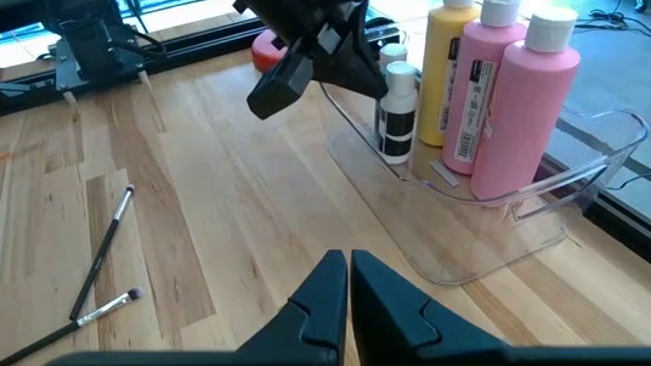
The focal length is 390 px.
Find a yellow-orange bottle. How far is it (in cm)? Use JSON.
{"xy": [457, 12], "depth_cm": 33.5}
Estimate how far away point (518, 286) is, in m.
0.302
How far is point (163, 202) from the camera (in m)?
0.397
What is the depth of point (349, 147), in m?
0.440
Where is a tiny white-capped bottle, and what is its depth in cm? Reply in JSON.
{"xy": [400, 100], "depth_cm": 36.5}
